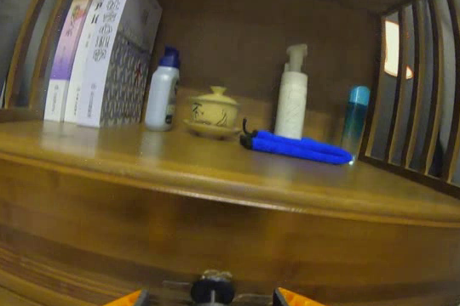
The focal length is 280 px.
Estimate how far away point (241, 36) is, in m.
0.455
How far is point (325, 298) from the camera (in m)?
0.166
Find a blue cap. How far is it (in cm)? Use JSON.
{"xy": [171, 57], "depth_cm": 35.9}
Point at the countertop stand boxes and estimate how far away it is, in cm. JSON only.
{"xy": [100, 55], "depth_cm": 29.2}
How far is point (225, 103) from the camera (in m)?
0.369
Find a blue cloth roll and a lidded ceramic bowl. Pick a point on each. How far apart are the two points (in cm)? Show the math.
Blue cloth roll: pixel (299, 147), depth: about 33.9 cm
Lidded ceramic bowl: pixel (215, 111), depth: about 37.3 cm
Difference across the image: about 12.2 cm
Depth difference = 37.3 - 33.9 = 3.4 cm
Distance = sqrt(difference across the image^2 + depth difference^2) = sqrt(12.2^2 + 3.4^2) = 12.7 cm
